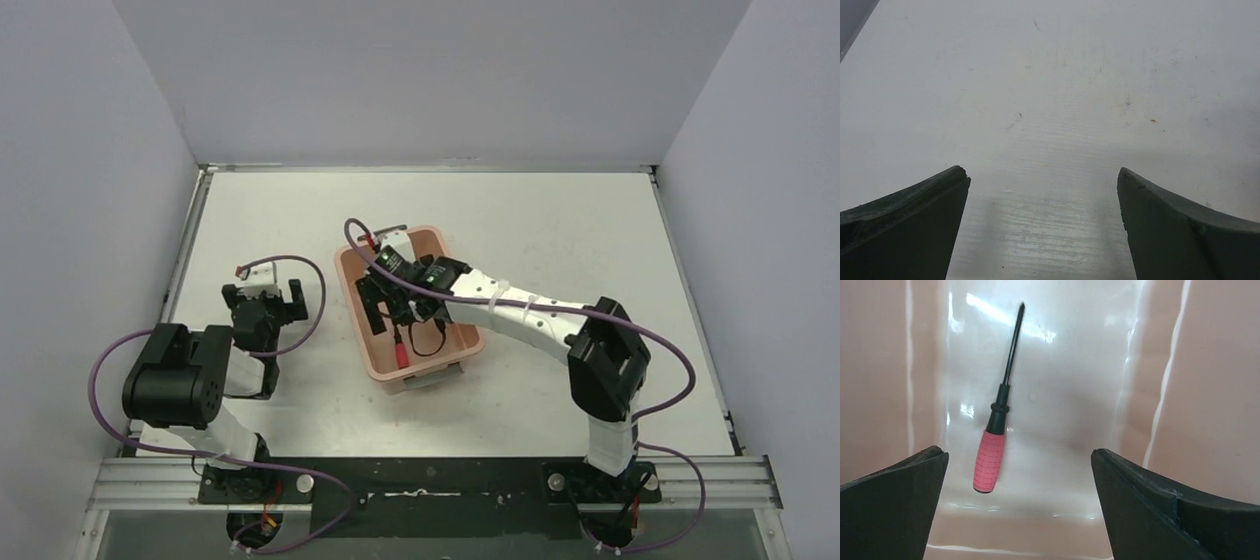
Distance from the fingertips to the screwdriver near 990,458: 73 millimeters.
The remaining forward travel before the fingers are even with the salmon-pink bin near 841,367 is 13 millimeters.
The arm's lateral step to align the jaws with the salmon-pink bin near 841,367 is 82 millimeters left.
